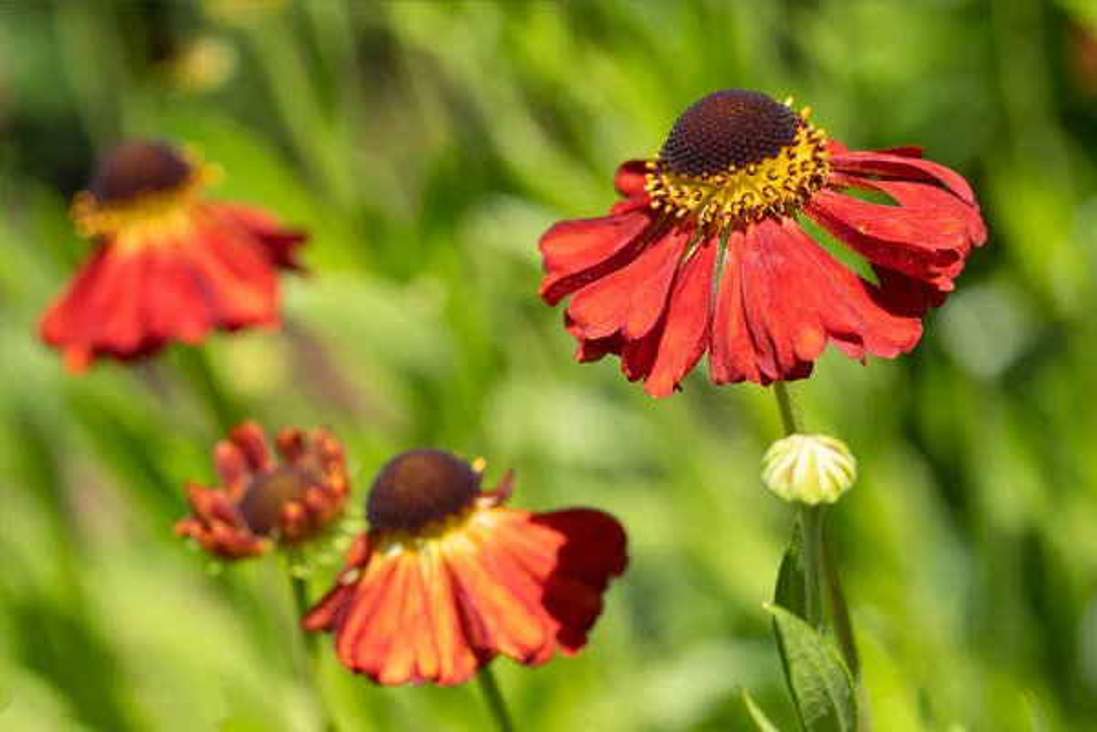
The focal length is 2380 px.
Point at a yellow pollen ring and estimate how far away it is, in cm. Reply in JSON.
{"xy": [746, 183], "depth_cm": 27.0}
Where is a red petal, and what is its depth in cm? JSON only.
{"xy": [896, 235], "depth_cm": 25.6}
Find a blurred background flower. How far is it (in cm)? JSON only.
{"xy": [465, 577], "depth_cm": 28.4}
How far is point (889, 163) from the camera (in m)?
0.27
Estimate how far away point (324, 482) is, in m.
0.31
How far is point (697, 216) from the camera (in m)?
0.27
